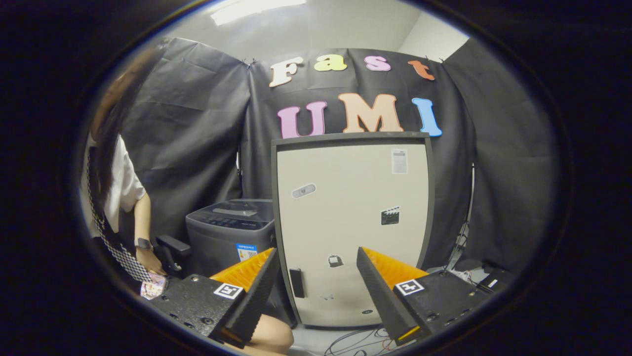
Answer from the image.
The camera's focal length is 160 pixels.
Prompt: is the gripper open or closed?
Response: it's open

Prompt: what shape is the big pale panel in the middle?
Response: it's an upright rectangle.

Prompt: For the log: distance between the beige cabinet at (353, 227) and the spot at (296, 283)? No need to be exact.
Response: 21cm

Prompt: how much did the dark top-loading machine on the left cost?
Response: can't tell from the photo

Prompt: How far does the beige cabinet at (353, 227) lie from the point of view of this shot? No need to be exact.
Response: 29cm

